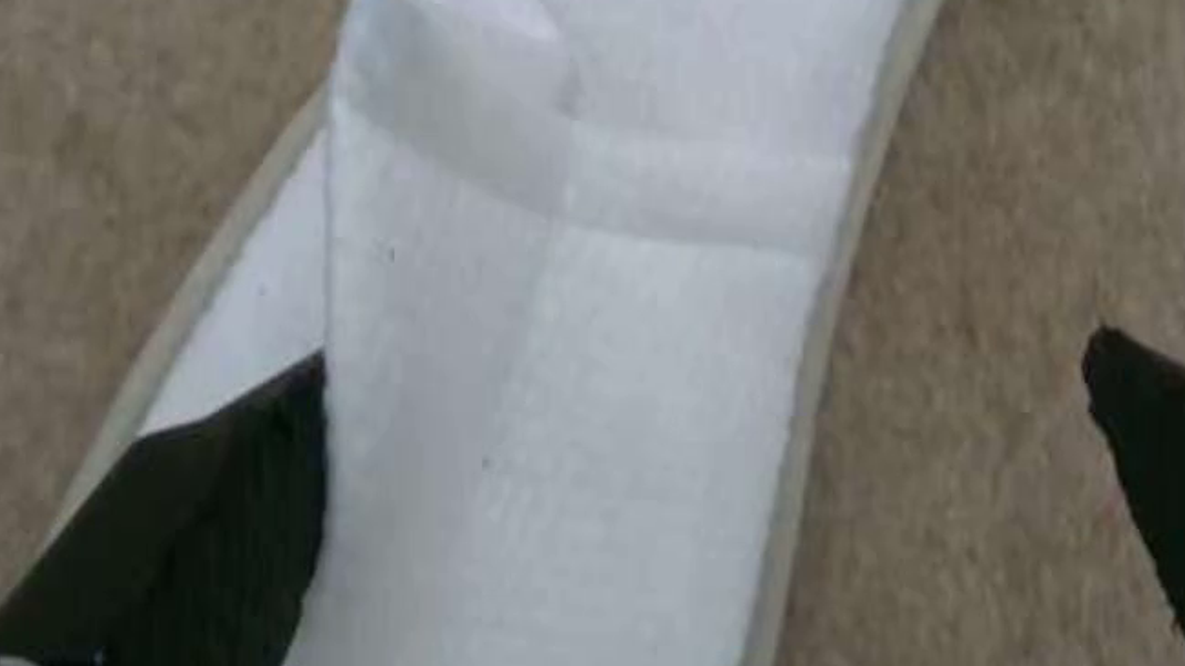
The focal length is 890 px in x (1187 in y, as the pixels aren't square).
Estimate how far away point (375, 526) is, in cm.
13.5
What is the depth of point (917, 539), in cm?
17.2
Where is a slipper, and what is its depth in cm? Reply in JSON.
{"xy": [557, 219], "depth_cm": 15.6}
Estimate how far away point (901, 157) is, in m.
0.186
